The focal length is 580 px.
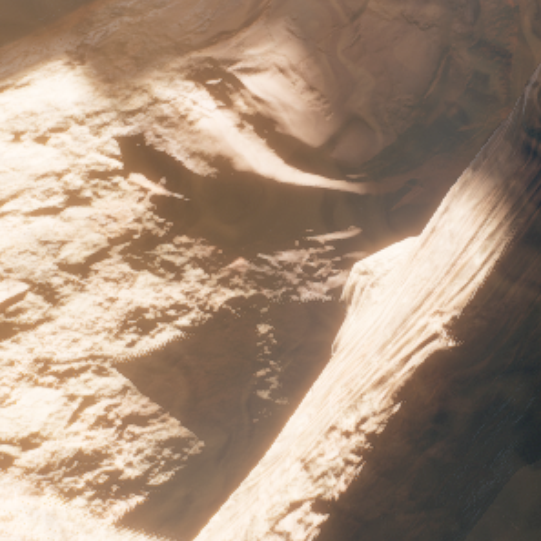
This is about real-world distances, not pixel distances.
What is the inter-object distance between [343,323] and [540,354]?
0.43 metres

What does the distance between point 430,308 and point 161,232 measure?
718mm

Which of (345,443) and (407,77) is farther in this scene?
(407,77)

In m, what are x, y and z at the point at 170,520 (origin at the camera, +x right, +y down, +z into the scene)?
(-0.20, 0.53, 1.40)

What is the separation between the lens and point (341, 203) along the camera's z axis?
139 centimetres

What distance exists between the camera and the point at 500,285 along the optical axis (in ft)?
2.98

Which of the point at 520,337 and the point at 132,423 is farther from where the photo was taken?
the point at 132,423

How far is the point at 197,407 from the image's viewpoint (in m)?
1.42

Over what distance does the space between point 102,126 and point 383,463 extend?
1027mm

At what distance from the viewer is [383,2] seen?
1.37 meters

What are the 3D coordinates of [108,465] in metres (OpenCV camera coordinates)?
(-0.32, 0.39, 1.35)

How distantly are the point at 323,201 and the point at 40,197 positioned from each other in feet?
2.11

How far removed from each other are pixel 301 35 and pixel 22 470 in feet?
3.68

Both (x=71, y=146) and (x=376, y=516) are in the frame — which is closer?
(x=376, y=516)

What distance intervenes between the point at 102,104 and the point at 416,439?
43.3 inches

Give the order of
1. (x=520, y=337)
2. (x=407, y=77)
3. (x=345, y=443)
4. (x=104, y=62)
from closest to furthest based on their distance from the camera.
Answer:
1. (x=520, y=337)
2. (x=345, y=443)
3. (x=407, y=77)
4. (x=104, y=62)

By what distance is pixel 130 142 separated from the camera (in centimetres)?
145

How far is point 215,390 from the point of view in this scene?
142 cm

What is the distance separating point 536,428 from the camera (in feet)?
3.26

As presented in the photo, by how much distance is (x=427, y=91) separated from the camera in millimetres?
1345

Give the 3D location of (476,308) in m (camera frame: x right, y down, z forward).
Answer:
(0.34, 0.06, 0.92)

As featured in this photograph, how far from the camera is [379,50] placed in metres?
1.37

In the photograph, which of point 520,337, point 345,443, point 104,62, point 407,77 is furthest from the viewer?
point 104,62
